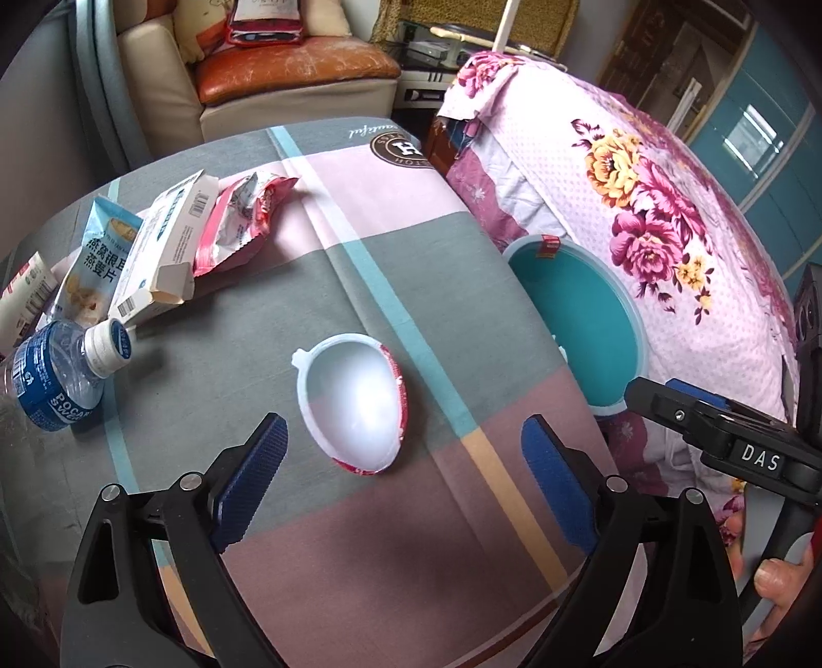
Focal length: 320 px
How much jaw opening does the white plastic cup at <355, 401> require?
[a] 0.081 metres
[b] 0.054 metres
b
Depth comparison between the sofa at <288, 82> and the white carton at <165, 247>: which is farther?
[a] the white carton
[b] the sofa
b
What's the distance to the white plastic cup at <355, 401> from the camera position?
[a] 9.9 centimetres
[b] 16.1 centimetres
b
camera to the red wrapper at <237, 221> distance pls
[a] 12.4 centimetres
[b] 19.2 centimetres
b
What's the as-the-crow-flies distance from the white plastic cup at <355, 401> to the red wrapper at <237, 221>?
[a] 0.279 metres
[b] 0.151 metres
b
